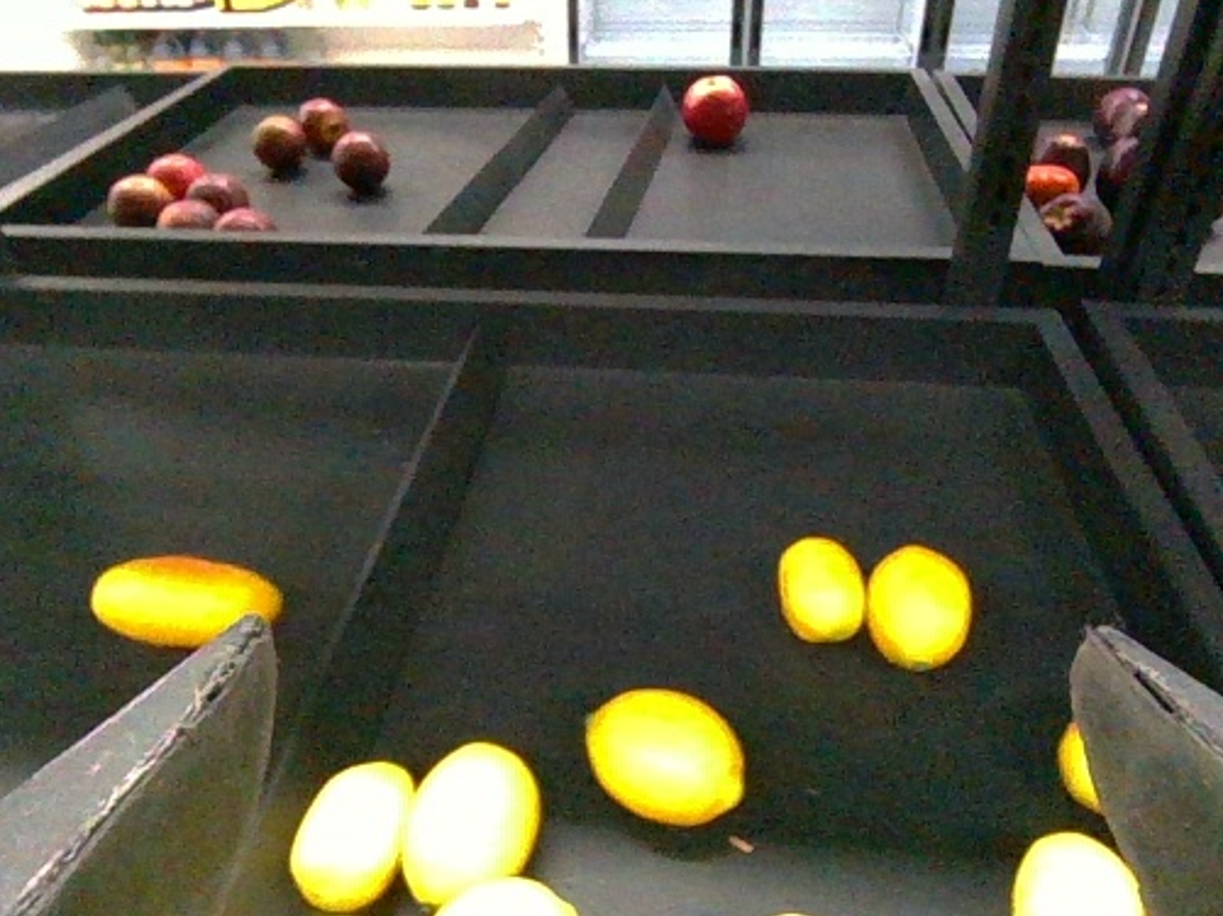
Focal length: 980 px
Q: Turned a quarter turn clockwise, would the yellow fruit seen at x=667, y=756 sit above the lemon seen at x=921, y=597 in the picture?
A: yes
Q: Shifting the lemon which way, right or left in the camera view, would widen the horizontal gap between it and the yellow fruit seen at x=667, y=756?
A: right
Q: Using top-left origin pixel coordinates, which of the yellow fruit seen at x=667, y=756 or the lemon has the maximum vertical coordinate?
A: the yellow fruit
